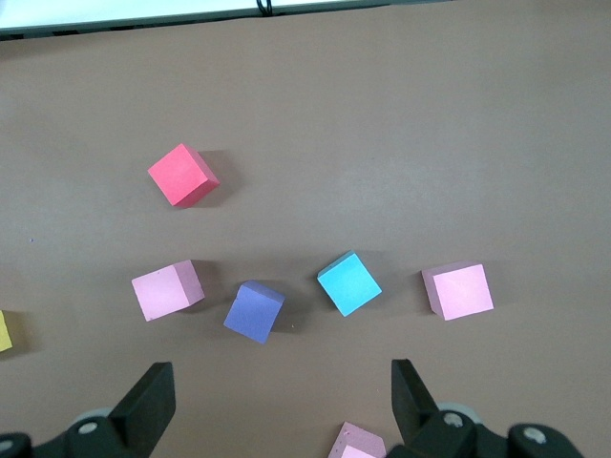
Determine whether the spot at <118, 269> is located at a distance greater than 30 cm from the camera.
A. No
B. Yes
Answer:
B
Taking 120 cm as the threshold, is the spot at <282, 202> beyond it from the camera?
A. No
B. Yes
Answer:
A
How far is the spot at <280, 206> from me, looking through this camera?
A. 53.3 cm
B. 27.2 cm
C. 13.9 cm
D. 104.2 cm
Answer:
A
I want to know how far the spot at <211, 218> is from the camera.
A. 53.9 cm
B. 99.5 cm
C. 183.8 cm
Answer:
A
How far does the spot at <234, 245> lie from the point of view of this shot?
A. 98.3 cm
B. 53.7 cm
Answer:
B
